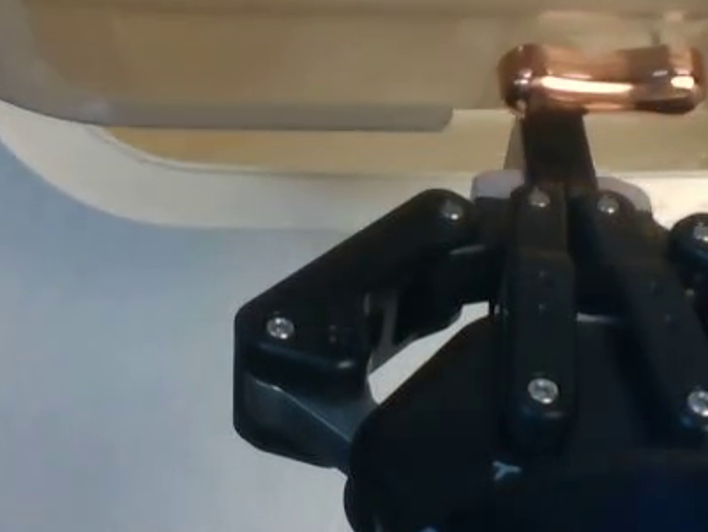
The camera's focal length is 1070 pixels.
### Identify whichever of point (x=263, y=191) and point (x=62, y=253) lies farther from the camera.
Point (x=62, y=253).

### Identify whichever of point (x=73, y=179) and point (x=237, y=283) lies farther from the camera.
Point (x=237, y=283).

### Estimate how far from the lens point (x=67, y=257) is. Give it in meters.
0.498 meters.

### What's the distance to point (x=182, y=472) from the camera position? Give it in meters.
0.514 meters.

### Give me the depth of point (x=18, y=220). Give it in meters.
0.496 meters.

